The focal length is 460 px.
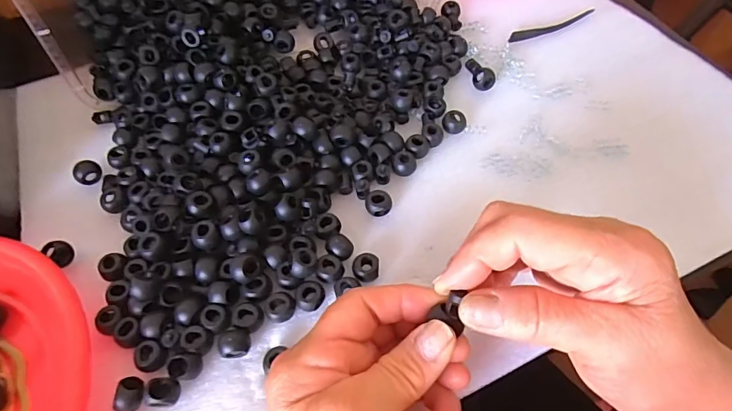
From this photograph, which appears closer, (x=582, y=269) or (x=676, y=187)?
(x=582, y=269)

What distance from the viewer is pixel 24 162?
1.161 feet

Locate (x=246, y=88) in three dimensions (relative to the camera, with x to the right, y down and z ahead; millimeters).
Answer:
(-90, -89, 353)

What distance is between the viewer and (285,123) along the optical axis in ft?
1.05

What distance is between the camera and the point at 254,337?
27.1 centimetres

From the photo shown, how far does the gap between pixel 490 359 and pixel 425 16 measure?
287 millimetres

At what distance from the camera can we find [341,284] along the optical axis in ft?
0.90

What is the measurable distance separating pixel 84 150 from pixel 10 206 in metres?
0.07

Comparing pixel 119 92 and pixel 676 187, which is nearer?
pixel 676 187

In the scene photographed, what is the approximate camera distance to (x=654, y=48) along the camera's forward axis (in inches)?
14.77

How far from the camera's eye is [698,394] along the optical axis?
0.17 metres

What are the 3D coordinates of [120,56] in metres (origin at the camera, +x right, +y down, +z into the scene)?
(-0.192, -0.117, 0.365)

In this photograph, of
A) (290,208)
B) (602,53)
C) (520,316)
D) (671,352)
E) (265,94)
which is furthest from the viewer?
(602,53)

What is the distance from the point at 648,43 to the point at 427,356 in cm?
34.1

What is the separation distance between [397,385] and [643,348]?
9.7 cm

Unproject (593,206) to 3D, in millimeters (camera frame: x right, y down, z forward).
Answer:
(155, 0, 310)

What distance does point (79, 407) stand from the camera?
9.14 inches

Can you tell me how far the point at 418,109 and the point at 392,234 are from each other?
11.0 cm

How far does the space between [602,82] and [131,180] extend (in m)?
0.36

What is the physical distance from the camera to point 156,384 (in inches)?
9.67

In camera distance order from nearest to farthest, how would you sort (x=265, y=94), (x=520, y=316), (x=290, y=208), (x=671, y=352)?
(x=671, y=352), (x=520, y=316), (x=290, y=208), (x=265, y=94)

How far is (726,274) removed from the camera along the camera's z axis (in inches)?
38.46

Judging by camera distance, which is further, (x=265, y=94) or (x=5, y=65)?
(x=5, y=65)
